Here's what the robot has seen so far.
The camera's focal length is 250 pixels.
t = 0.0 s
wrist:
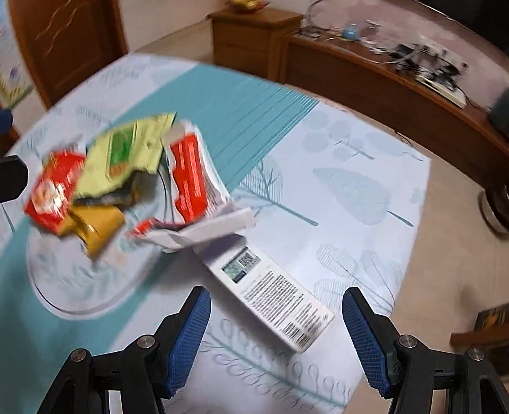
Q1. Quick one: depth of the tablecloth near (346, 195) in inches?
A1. Roughly 9.4 inches

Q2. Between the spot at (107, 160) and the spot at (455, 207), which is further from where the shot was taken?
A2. The spot at (455, 207)

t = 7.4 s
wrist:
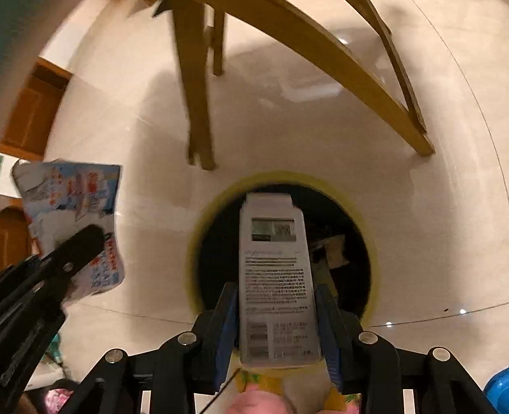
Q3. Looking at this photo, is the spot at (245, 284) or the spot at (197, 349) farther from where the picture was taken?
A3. The spot at (245, 284)

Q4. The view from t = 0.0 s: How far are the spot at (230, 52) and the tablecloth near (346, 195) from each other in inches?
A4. Roughly 62.0 inches

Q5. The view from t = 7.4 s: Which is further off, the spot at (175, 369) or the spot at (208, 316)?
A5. The spot at (208, 316)

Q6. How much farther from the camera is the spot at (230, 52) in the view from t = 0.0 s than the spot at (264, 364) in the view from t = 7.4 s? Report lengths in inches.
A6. 52.2 inches

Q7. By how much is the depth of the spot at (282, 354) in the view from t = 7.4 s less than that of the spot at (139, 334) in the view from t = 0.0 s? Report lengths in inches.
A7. 2.8 inches

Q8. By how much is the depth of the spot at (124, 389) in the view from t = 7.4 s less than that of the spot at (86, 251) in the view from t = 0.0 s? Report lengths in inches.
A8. 6.0 inches

